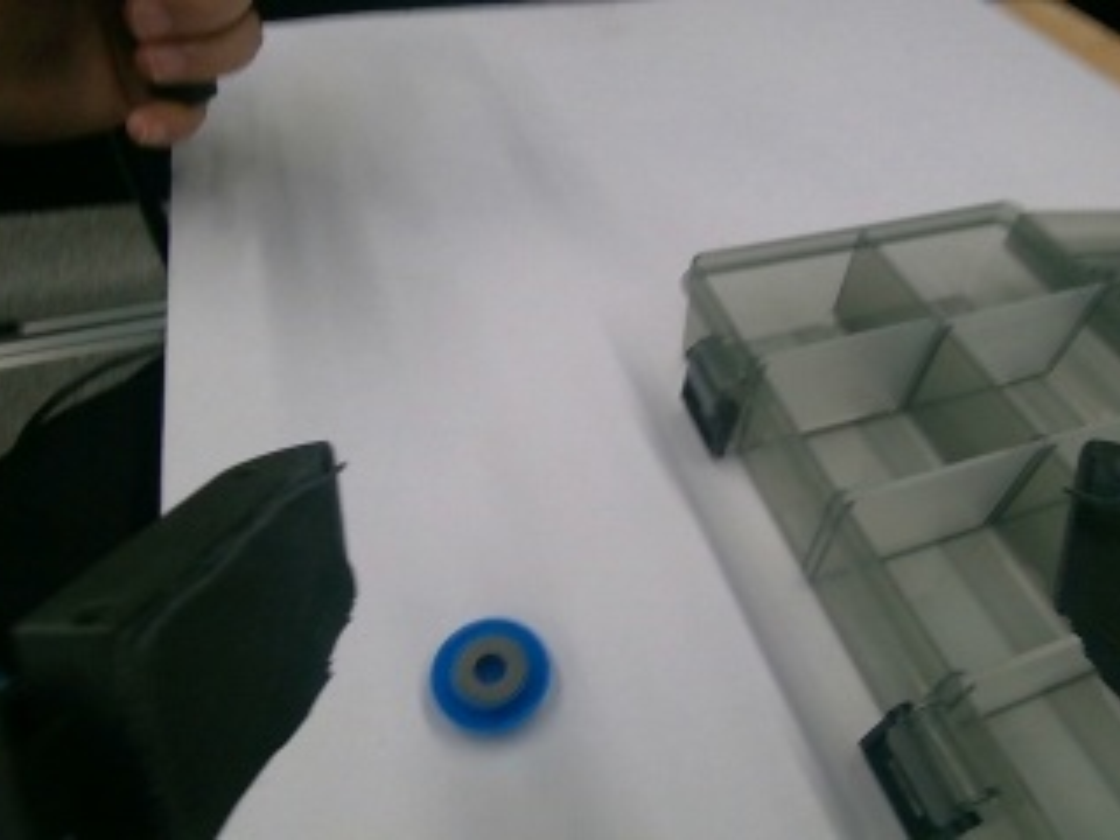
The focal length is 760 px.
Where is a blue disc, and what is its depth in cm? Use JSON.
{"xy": [491, 663], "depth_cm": 19.0}
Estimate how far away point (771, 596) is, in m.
0.214
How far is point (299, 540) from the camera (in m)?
0.073
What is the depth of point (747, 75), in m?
0.418
